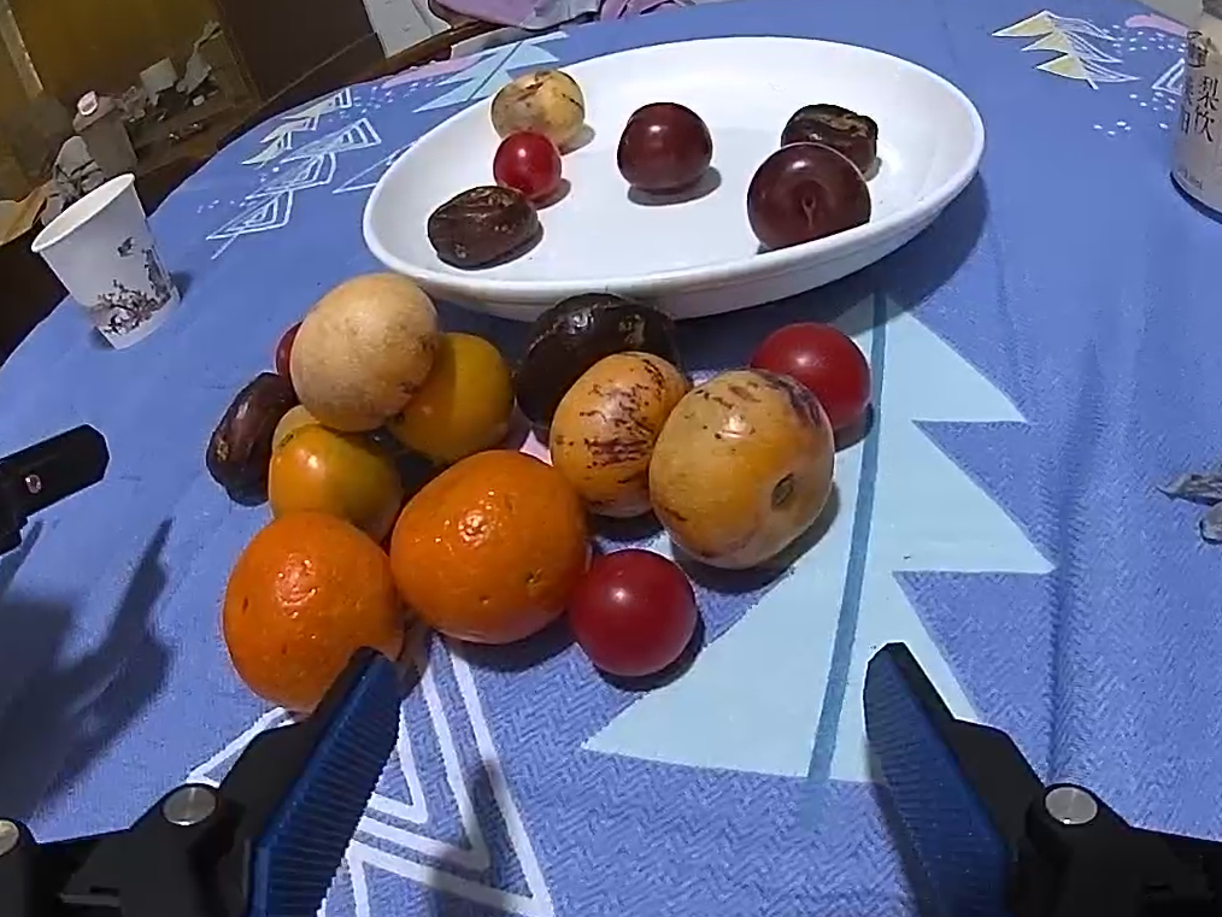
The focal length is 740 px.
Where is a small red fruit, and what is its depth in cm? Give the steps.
Pixel: (633, 605)
Edge pixels: (605, 555), (662, 669)
Apparent size = √((662 - 605)² + (669 - 555)²) = 127 px
Real size ≈ 2.6 cm
Distance from the camera = focal length · real size / apparent size = 740 · 2.6 / 127 = 15.1 cm
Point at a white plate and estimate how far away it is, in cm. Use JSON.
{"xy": [580, 246], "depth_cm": 27.9}
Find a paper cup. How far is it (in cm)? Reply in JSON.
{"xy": [98, 246], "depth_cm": 30.8}
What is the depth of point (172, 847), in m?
0.06
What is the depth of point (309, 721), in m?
0.09
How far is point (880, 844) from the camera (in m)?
0.12
